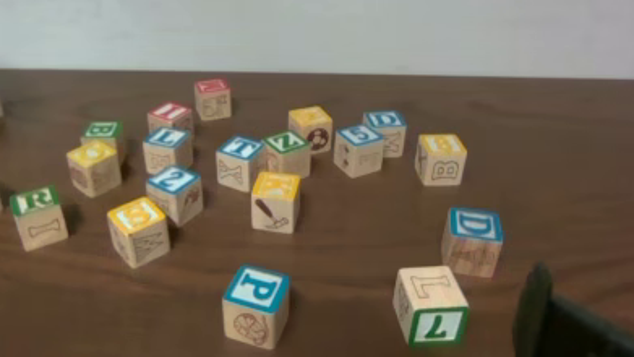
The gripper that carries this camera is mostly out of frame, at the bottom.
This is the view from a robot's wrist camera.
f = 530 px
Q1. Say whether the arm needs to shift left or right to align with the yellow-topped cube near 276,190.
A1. Pretty sure it's right.

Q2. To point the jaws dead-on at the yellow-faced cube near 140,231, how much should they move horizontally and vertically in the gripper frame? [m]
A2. To center the yellow-faced cube near 140,231 on the tool axis, the gripper moves 0.070 meters left and 0.112 meters down.

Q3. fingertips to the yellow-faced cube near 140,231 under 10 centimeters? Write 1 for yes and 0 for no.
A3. 0

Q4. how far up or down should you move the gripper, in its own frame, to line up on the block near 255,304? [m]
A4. In the end effector's frame, the vertical correction needed to align with the block near 255,304 is 0.117 meters down.

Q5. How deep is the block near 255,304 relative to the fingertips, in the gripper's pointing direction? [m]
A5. About 0.152 meters.

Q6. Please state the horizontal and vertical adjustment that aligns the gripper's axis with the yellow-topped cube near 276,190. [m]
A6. It's 0.018 meters right and 0.103 meters down in the gripper's frame.

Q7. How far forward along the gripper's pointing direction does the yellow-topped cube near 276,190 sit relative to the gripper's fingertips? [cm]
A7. The yellow-topped cube near 276,190 is 25.3 centimeters ahead.

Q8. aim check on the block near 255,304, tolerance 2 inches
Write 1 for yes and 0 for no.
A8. 0

